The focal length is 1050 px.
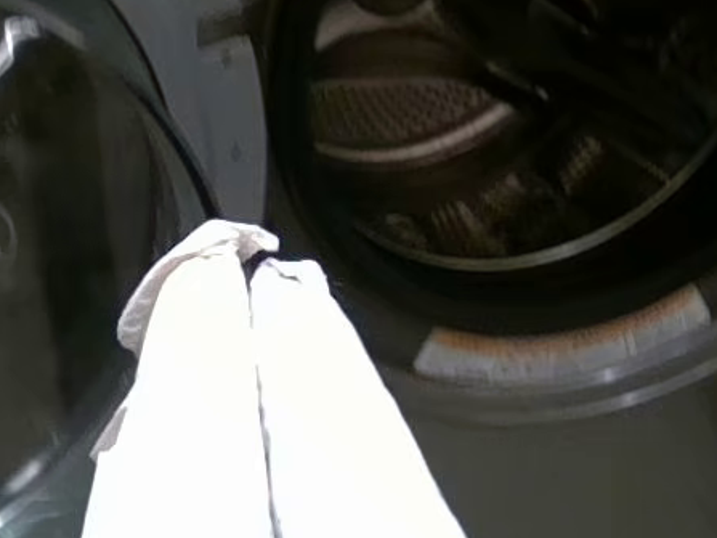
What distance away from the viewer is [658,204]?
3.136 feet

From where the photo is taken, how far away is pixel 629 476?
98.1 centimetres

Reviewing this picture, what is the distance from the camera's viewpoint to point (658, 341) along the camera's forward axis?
36.72 inches

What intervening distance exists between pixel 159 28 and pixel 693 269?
1.753 feet

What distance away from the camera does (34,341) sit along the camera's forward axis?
0.799m

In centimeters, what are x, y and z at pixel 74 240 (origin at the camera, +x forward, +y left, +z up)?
(75.7, 21.2, 2.3)

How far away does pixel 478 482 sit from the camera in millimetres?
945

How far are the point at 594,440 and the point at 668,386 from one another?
2.94 inches

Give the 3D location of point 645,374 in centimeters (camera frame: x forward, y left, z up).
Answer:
(93.0, -23.3, -9.0)

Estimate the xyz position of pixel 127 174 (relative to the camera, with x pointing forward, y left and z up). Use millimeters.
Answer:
(723, 163, 67)

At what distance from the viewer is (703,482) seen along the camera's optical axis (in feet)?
3.315

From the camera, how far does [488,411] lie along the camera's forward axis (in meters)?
0.905

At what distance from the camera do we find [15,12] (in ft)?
1.656

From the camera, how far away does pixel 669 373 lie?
0.931m
